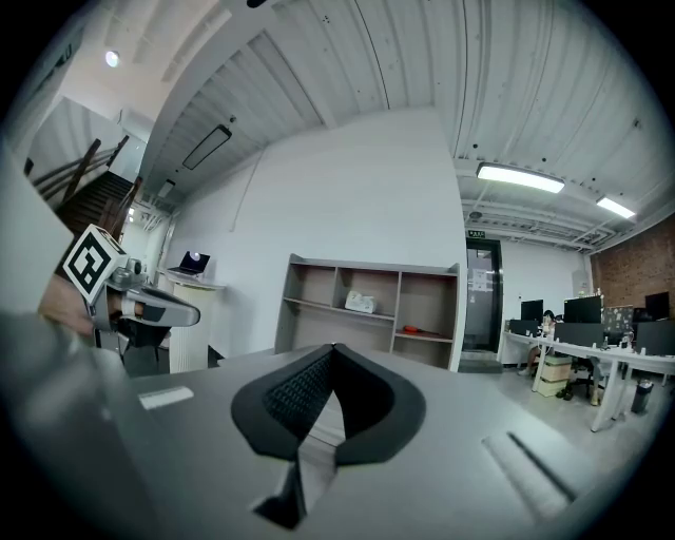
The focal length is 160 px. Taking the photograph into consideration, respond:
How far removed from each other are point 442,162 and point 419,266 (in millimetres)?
743

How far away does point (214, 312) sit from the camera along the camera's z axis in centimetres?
132.5

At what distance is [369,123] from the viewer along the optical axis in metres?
1.14

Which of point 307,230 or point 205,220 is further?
point 205,220

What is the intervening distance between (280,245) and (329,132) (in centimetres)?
122.7

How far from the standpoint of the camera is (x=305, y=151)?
4.393 feet

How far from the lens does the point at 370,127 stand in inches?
44.08

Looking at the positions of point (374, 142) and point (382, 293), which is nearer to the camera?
point (382, 293)

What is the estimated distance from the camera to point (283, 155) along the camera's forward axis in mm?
1468

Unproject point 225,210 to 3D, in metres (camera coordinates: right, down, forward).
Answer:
(-1.372, -0.698, 1.662)

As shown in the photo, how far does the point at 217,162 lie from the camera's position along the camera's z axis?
6.488 ft

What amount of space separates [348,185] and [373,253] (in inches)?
21.55

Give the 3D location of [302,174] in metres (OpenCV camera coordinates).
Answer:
(-0.302, -0.811, 1.262)

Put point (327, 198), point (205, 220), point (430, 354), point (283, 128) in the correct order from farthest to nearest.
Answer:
point (205, 220)
point (283, 128)
point (327, 198)
point (430, 354)

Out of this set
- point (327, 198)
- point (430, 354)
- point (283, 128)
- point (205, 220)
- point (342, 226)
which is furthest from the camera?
point (205, 220)

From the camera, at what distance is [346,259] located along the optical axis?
0.93 metres

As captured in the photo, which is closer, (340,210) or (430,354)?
(430,354)

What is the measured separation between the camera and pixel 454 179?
0.78 m

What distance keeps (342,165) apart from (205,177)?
9.820 feet

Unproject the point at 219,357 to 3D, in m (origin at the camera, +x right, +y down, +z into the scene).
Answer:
(-1.113, 0.860, 1.194)

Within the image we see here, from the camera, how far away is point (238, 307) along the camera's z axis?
1195mm

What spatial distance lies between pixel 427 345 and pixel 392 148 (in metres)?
1.31

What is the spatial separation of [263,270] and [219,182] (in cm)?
204.2
